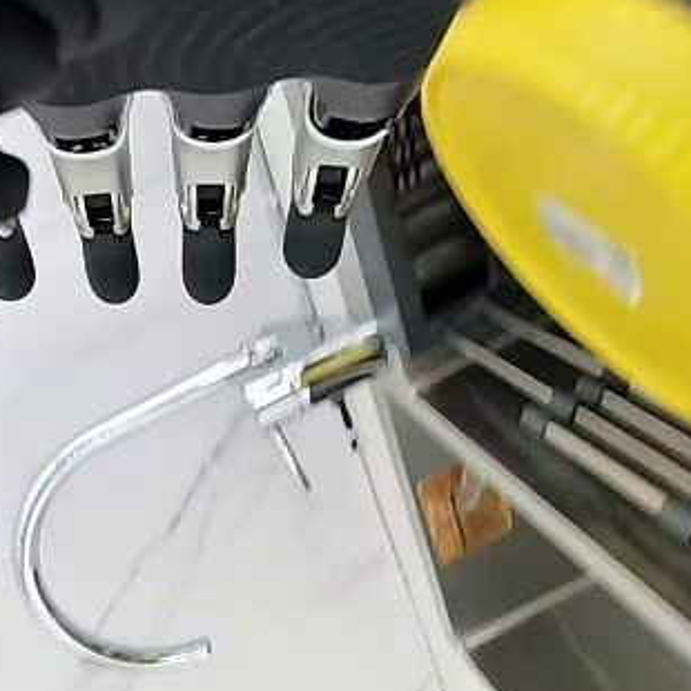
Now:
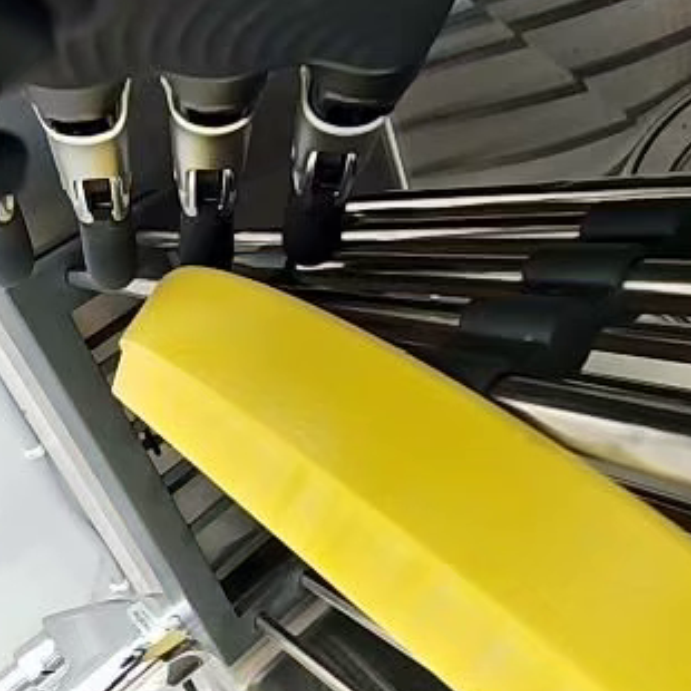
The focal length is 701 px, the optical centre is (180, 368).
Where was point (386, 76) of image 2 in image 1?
on the gripper
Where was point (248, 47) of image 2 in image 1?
on the gripper
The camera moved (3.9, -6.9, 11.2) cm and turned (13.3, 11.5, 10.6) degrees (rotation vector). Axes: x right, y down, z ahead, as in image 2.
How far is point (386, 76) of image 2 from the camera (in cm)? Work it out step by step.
Match in image 1: it moves with the camera, so can't triangulate
Estimated depth ≈ 10.5 cm
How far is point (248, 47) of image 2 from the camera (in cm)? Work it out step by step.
Match in image 1: it moves with the camera, so can't triangulate
Estimated depth ≈ 8.7 cm
